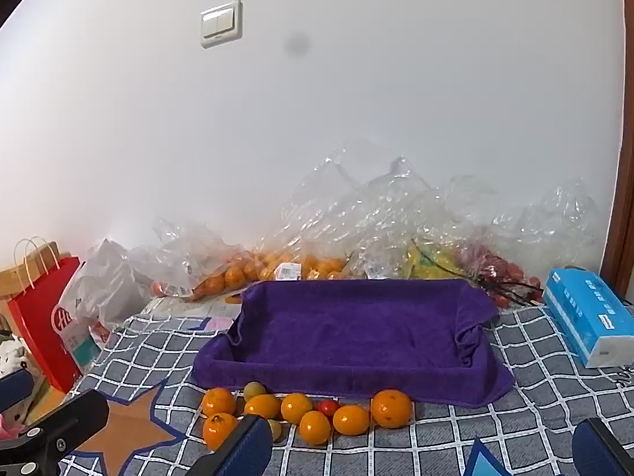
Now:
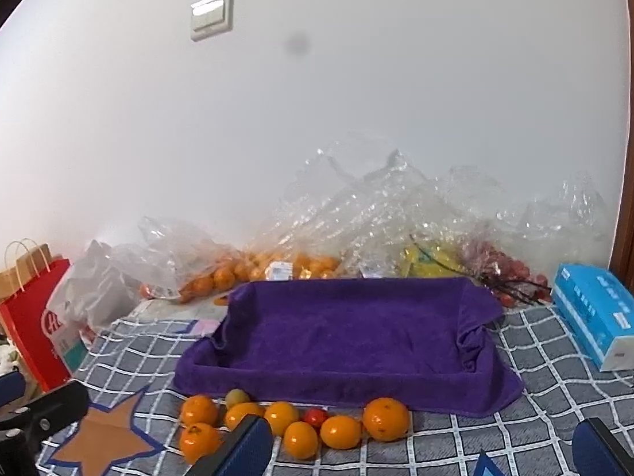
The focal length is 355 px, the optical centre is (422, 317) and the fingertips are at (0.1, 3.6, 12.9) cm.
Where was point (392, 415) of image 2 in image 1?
[397, 405]
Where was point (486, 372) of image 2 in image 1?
[481, 367]
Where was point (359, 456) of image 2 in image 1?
[367, 441]
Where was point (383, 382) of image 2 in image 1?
[388, 375]
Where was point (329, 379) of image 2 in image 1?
[338, 372]
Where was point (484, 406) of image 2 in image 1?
[479, 397]
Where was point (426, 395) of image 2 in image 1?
[427, 387]
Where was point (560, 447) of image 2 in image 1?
[546, 435]
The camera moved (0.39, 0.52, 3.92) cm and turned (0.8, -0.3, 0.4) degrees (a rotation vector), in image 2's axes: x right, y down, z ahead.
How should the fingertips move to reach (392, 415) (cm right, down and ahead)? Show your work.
In image 1: (397, 405)
Lens distortion: small
With the camera's turn undone = (397, 405) rotated by (-0.8, 0.3, -0.4) degrees = (399, 410)
Disparity in x = 399 - 392 = 7 px, too small to triangulate
Depth ≈ 30.6 cm
Right of the camera ≈ -2.6 cm
Down from the camera ≈ 8.7 cm
Offset = (right, down, depth) - fingertips = (-2.6, 8.7, 30.6) - (0.1, 3.6, 12.9) = (-2.7, 5.1, 17.7) cm
Is that point where the fingertips would close? no
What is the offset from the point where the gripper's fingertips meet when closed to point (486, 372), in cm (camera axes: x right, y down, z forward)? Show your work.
In image 1: (481, 367)
Lens distortion: small
With the camera's turn undone = (481, 367) rotated by (-0.8, 0.3, -0.4) degrees = (483, 372)
Disparity in x = 483 - 486 = -3 px, too small to triangulate
Depth ≈ 34.1 cm
Right of the camera ≈ 6.3 cm
Down from the camera ≈ 5.4 cm
Offset = (right, down, depth) - fingertips = (6.3, 5.4, 34.1) - (0.1, 3.6, 12.9) = (6.2, 1.8, 21.2) cm
Is that point where the fingertips would close? no
